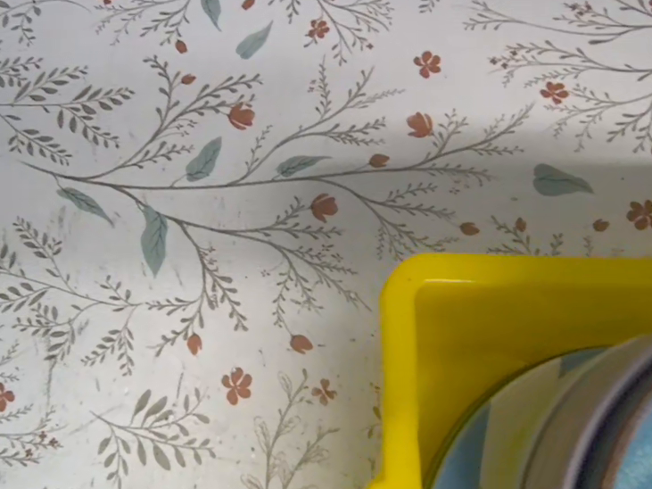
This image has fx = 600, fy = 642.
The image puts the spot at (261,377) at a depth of 0.31 m.
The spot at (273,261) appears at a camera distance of 0.33 m.
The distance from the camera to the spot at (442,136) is 0.36 m.
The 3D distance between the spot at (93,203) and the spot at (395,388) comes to 0.21 m.
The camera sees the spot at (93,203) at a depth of 0.34 m.
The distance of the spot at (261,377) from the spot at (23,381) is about 0.13 m.
